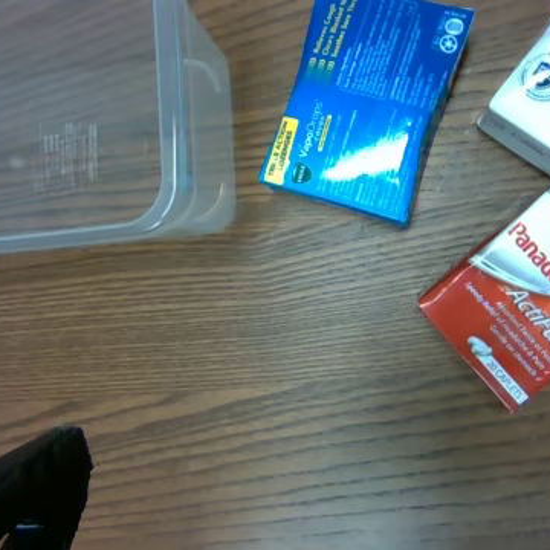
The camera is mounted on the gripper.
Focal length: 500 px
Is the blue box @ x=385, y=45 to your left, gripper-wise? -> Nope.
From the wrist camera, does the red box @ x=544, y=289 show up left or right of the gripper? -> For the red box @ x=544, y=289, it's right.
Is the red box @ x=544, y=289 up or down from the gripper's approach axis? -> It's down.
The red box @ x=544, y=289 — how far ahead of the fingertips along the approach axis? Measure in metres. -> Looks like 0.140m.
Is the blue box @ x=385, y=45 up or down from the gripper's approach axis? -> It's up in the gripper's frame.
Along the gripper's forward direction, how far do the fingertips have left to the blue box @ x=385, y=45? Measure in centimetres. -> 20.2cm in the pointing direction.
